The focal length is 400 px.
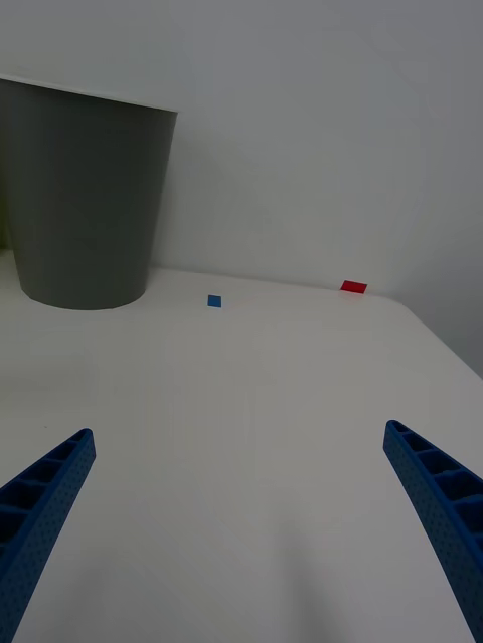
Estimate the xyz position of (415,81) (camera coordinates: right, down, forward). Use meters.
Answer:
(0.243, -0.333, 0.535)

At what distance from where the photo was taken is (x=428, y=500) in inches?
4.23

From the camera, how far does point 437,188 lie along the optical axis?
2.008 feet

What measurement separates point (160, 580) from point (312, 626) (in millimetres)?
84

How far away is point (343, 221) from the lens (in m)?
0.63

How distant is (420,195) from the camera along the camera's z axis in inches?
24.28

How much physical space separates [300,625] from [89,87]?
0.60 metres

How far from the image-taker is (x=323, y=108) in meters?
0.54

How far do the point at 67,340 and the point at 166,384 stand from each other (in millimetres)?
120

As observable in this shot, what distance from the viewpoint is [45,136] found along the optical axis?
361 mm

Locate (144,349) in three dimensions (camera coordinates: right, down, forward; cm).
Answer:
(-9.7, 2.6, 41.5)

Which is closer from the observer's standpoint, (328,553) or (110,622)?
(110,622)

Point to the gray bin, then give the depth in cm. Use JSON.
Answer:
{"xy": [86, 200], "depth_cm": 40.0}

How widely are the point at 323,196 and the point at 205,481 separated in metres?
0.48

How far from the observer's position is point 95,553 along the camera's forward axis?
0.22m

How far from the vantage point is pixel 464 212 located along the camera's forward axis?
63.6 cm

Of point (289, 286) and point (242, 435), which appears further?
point (289, 286)

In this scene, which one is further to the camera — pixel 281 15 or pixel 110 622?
pixel 281 15
